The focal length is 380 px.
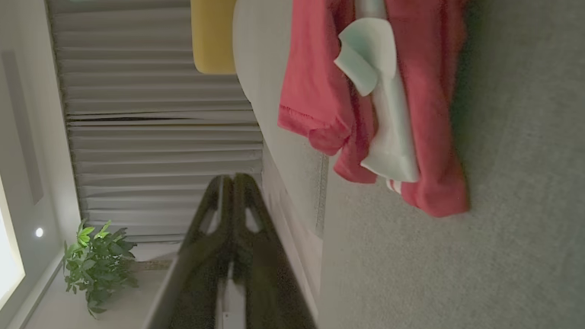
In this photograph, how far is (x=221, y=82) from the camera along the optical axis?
3.711 m

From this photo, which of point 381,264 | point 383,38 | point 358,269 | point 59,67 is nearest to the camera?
point 383,38

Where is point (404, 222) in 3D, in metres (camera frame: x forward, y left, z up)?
(0.245, -0.067, -0.036)

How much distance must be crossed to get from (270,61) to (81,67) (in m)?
3.316

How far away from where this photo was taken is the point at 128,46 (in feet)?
11.213

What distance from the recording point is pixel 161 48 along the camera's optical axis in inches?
137.08

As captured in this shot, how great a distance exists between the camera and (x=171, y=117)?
3.748 m

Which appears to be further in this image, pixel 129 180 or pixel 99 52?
pixel 129 180

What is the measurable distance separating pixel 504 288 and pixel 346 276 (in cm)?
18.9

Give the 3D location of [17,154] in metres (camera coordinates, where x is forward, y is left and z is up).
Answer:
(3.125, 2.560, 0.092)

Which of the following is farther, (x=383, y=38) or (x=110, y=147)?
(x=110, y=147)

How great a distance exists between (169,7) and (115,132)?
1385mm

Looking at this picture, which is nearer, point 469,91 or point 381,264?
point 469,91

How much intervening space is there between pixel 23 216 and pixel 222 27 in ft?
8.580

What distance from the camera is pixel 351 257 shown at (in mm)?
335

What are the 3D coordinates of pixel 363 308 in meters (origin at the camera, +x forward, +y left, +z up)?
(0.310, -0.055, -0.114)

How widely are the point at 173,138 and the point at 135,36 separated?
3.588 ft

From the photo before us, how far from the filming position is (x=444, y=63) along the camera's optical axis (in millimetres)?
172

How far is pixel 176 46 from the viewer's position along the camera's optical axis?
11.495ft

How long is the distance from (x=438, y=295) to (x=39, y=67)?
161.11 inches

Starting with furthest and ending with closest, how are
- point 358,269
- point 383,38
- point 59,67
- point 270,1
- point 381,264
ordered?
point 59,67 > point 270,1 > point 358,269 > point 381,264 > point 383,38

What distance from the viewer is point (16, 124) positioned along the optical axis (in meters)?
3.099

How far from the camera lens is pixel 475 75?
7.19 inches
